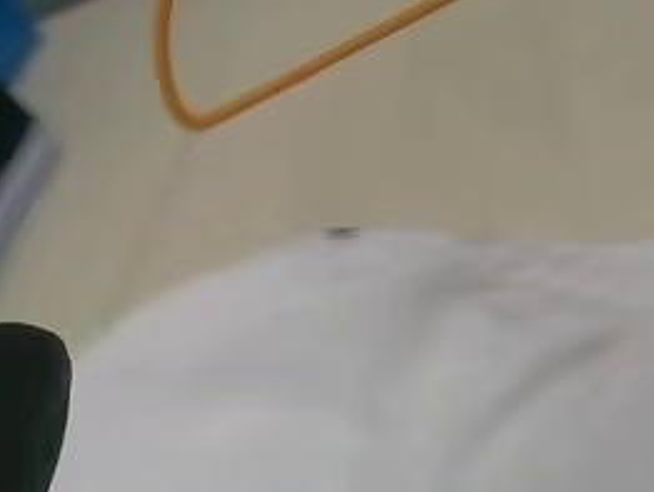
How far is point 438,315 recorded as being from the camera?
0.28 meters

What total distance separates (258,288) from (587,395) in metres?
0.11

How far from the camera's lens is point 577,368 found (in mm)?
250

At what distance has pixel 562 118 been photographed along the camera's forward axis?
371 millimetres

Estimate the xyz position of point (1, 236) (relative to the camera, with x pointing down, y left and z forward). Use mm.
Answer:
(-5, 173, 523)

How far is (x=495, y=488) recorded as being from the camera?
23.1cm

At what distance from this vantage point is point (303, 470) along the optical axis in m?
0.26

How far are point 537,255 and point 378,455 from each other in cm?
8.2

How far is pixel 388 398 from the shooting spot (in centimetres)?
26.9

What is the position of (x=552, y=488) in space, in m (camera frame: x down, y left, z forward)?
(0.055, -0.051, 0.223)

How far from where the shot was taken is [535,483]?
22.6cm

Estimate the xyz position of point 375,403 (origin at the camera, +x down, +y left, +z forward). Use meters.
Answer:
(0.043, -0.013, 0.269)

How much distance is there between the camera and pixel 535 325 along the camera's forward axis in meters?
0.27

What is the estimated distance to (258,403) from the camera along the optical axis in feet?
0.95
